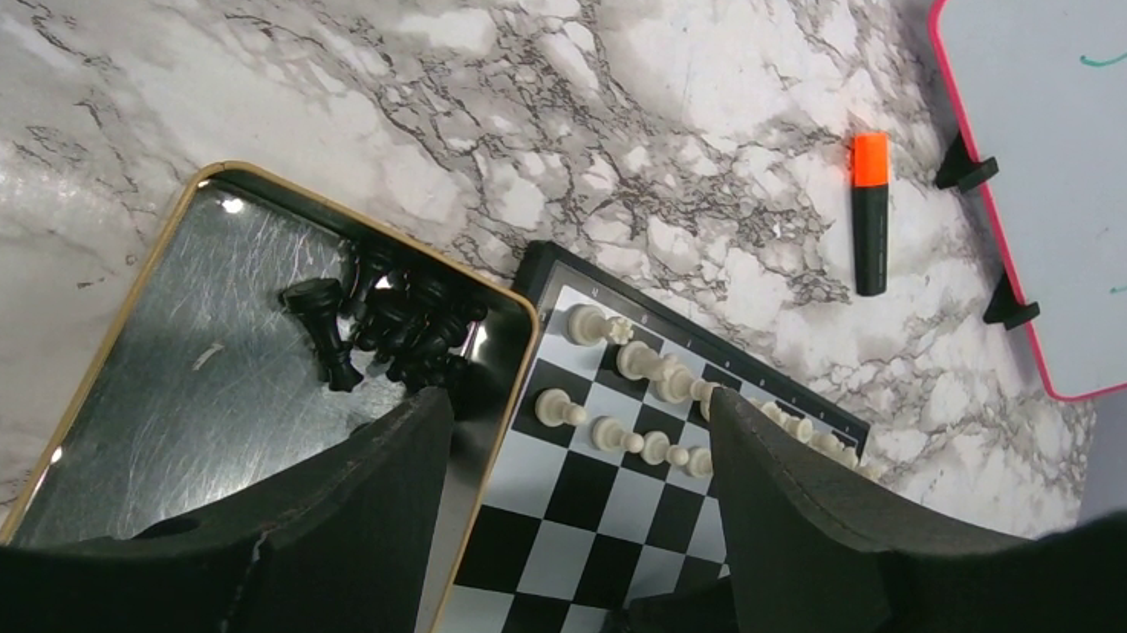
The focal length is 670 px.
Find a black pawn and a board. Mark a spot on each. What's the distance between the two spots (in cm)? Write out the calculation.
Black pawn: at (314, 298), depth ≈ 21.9 cm
Board: at (1092, 35), depth ≈ 42.5 cm
Gap across the image ≈ 44.7 cm
Depth gap = 42.5 − 21.9 = 20.6 cm
Total distance = √(gap across the image² + depth gap²) = √(44.7² + 20.6²) = 49.2 cm
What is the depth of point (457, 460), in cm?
24.3
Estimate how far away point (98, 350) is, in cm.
19.3
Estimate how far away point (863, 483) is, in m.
0.09
